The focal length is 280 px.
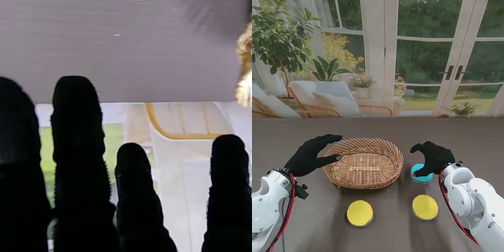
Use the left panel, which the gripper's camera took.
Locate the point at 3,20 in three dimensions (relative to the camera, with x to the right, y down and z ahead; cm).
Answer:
(-10.0, -8.7, 22.9)

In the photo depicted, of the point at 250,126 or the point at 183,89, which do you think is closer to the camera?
the point at 183,89

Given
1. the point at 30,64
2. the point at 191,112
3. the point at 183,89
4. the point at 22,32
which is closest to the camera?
the point at 22,32

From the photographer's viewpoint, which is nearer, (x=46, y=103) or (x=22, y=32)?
(x=22, y=32)

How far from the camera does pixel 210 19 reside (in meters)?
0.26

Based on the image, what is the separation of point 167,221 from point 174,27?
339mm

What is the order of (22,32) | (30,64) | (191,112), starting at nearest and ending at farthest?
(22,32) → (30,64) → (191,112)

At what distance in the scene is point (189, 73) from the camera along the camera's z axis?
39.1cm

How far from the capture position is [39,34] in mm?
254

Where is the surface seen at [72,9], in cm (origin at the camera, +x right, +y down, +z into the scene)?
(-4.2, -9.3, 22.2)

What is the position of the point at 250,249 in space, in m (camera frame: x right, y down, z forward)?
(0.056, 0.055, 0.128)

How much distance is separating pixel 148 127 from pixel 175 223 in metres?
0.17

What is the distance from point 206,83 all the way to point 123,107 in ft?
0.51

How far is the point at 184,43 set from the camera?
299 mm

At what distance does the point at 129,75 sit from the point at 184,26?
4.94 inches

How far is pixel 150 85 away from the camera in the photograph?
0.42 meters

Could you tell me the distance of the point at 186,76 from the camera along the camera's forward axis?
399 mm

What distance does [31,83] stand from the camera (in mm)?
370

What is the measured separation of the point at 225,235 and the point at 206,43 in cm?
22.7

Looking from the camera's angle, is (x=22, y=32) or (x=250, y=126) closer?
(x=22, y=32)

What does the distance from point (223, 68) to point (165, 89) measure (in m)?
0.10

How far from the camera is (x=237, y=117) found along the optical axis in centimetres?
56.1

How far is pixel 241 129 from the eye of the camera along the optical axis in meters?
0.55
